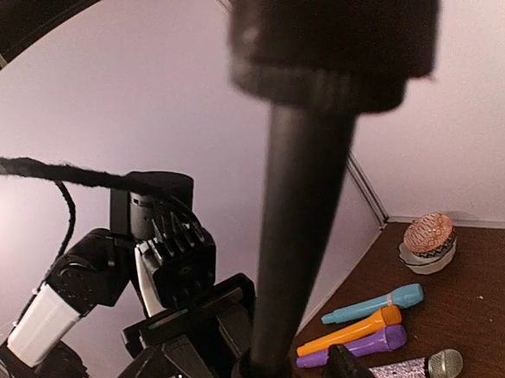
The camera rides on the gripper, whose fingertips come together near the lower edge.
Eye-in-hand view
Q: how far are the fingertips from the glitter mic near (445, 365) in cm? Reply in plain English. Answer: It's 41.2 cm.
